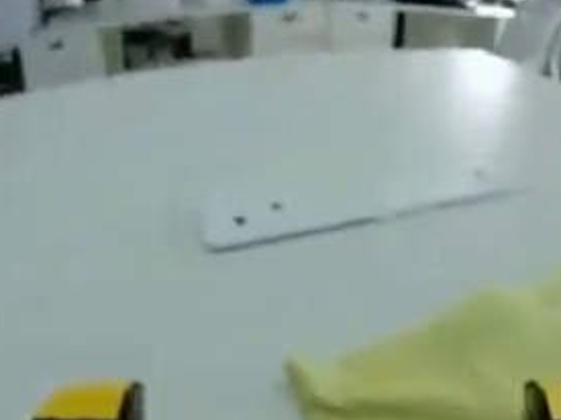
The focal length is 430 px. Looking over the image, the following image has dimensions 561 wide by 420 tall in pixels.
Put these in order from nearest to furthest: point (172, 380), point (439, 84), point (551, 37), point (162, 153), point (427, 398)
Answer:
point (427, 398), point (172, 380), point (162, 153), point (439, 84), point (551, 37)

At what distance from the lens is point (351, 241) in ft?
1.004

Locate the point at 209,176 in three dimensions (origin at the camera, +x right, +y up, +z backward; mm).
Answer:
(-67, 31, -400)

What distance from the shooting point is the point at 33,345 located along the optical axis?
0.223 meters

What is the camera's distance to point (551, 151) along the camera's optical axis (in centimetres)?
43.4

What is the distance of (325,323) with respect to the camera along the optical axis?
0.239 m

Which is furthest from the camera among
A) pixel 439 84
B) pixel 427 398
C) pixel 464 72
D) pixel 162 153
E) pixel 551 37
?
pixel 551 37

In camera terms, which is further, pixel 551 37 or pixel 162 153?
pixel 551 37

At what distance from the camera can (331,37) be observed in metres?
2.150

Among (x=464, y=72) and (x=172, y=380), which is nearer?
(x=172, y=380)

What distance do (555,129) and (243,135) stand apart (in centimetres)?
41.7

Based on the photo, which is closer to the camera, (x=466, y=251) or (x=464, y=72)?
(x=466, y=251)

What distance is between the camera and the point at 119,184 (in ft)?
1.290

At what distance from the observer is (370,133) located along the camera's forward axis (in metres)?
0.479

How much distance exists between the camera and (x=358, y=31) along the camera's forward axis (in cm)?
218.4

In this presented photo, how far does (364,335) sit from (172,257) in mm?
142

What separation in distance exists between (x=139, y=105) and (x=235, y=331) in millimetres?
466

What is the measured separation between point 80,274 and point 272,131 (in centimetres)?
28.0

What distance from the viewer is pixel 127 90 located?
67.2cm

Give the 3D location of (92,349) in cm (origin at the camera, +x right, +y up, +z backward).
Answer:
(-10.9, -7.9, -22.3)

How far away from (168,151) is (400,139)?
25.4 centimetres

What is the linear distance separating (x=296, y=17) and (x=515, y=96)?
65.16 inches

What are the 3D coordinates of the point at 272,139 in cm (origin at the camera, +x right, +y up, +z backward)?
(-0.9, 7.6, -46.6)
